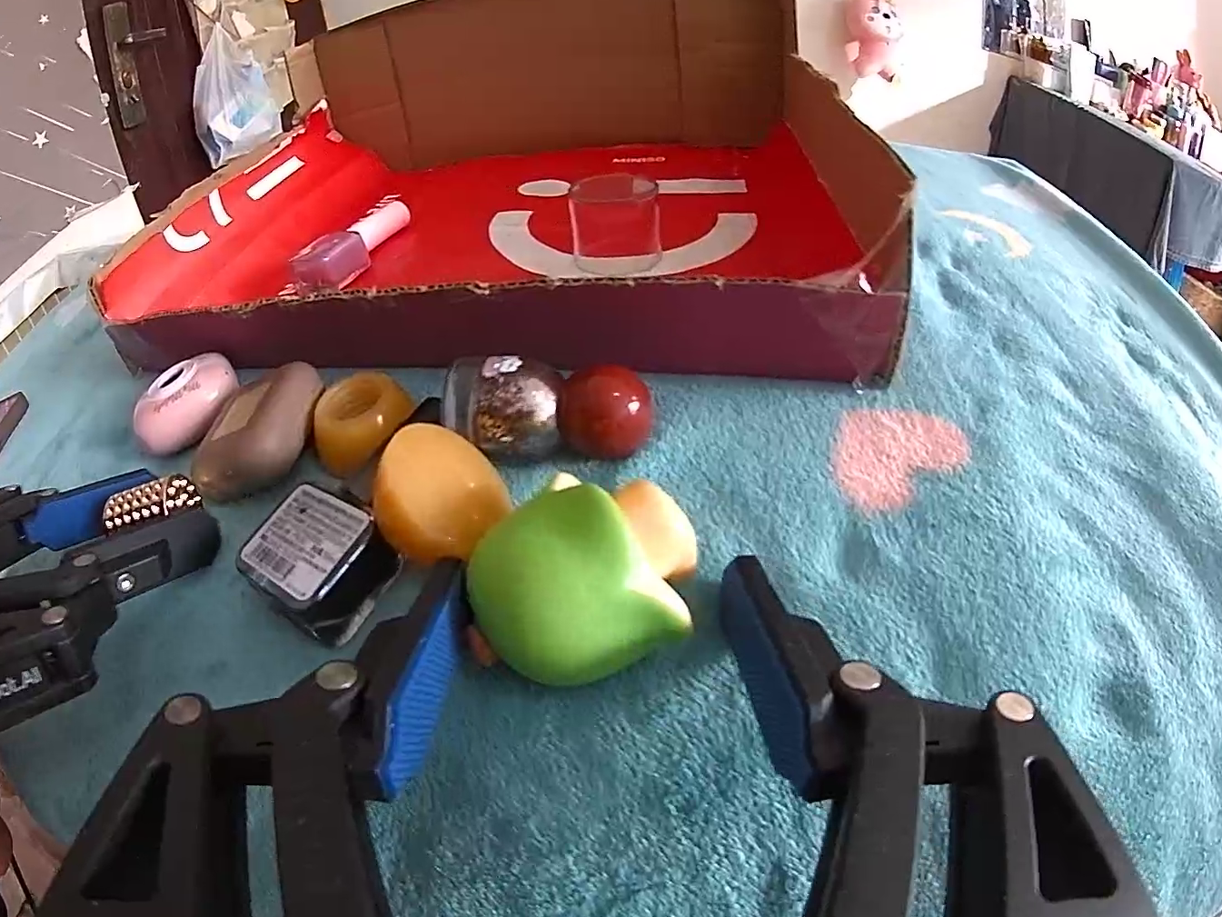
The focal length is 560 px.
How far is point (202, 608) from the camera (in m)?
0.129
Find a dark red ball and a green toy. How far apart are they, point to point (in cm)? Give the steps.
Dark red ball: pixel (606, 409), depth ≈ 14.7 cm
Green toy: pixel (566, 593), depth ≈ 9.7 cm
Difference across the image ≈ 3.6 cm
Depth difference = 14.7 - 9.7 = 5.0 cm
Straight-line distance = √(difference across the image² + depth difference²) = √(3.6² + 5.0²) = 6.2 cm
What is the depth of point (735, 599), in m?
0.104
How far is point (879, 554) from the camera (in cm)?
12.4
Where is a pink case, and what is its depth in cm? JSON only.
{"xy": [177, 409], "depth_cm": 16.9}
